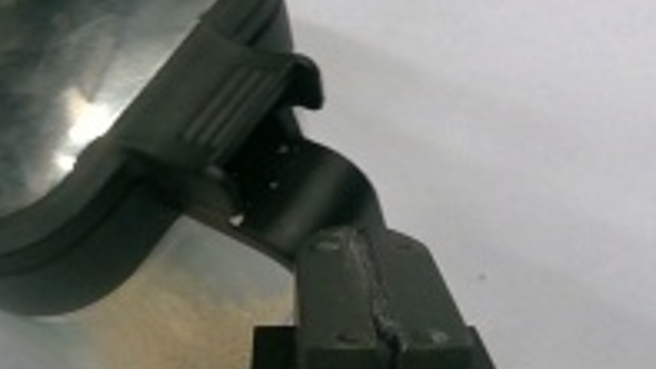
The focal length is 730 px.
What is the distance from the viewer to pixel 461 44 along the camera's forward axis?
0.23 m

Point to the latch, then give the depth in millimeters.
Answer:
[238,104], 103 millimeters

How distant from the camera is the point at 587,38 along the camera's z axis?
0.718 feet

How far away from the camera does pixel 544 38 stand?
221mm

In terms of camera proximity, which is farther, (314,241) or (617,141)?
(617,141)

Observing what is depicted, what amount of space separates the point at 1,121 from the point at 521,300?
121mm

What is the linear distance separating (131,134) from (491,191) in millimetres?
113

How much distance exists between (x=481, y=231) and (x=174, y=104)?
0.340 feet

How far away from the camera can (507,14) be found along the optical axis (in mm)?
229

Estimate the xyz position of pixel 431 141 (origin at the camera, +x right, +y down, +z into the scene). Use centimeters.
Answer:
(2.8, -1.2, 20.5)

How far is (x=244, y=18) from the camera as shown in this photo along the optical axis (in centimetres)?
11.3

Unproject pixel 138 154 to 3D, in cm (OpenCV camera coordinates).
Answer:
(-2.7, -0.4, 10.3)

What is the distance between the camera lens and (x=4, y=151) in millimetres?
106

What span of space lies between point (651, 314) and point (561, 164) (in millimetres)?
46

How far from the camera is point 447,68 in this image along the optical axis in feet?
0.72

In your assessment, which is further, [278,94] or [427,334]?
[278,94]

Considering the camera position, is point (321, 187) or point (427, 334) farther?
point (321, 187)

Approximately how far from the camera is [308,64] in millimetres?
105
